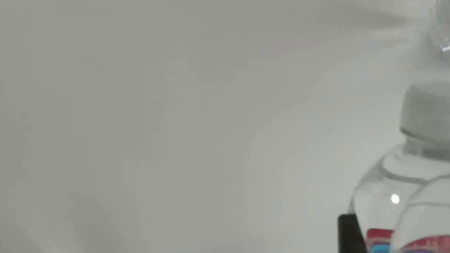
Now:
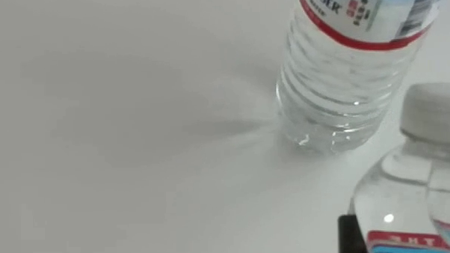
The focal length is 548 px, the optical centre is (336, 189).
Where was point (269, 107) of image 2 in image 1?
[422, 4]
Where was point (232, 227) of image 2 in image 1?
[359, 122]
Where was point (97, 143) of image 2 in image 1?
[251, 13]
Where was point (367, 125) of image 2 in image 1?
out of view
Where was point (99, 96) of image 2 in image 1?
out of view
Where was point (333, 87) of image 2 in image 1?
out of view
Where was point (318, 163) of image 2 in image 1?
out of view
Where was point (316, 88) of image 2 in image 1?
out of view
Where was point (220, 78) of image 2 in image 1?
out of view
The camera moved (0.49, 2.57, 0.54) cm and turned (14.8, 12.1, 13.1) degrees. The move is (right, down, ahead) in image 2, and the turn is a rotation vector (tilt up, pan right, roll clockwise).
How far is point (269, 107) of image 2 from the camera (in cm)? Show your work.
In image 1: (422, 4)
Lens distortion: small
With the camera's turn undone = (422, 4) rotated by (-14.8, -12.1, -13.1) degrees = (278, 151)
Parallax in y = 151 - 107 = 44 px
Pixels from centre = 151 - 189 = -38 px
Depth = (focal length * move down - pixels from centre * move ahead) / parallax = (548 * 2.57 - (-38) * 0.54) / 44 = (1408.36 - (-20.52)) / 44 = 1428.88 / 44 = 32.5 cm
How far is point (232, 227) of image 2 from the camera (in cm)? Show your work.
In image 1: (359, 122)
Lens distortion: small
With the camera's turn undone = (359, 122) rotated by (-14.8, -12.1, -13.1) degrees = (243, 274)
Parallax in y = 274 - 227 = 47 px
Pixels from centre = 274 - 189 = 85 px
Depth = (focal length * move down - pixels from centre * move ahead) / parallax = (548 * 2.57 - 85 * 0.54) / 47 = (1408.36 - 45.9) / 47 = 1362.46 / 47 = 29.0 cm
